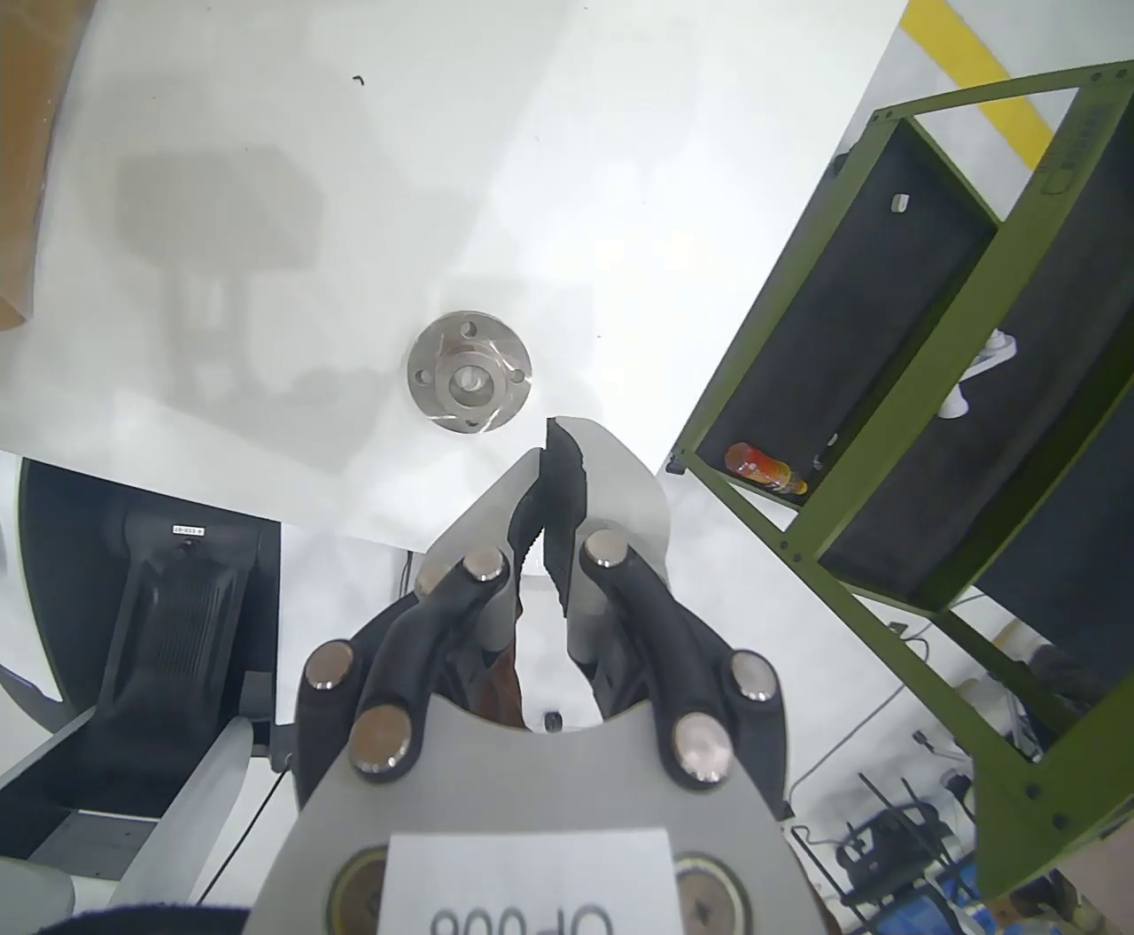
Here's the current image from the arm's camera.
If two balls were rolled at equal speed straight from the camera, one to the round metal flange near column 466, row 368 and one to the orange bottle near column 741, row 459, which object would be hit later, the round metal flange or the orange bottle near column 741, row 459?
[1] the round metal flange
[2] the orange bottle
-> 2
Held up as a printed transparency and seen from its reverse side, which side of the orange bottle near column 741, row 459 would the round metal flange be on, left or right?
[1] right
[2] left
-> 1
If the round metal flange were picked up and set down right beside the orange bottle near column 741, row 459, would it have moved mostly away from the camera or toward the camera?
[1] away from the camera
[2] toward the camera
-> 1
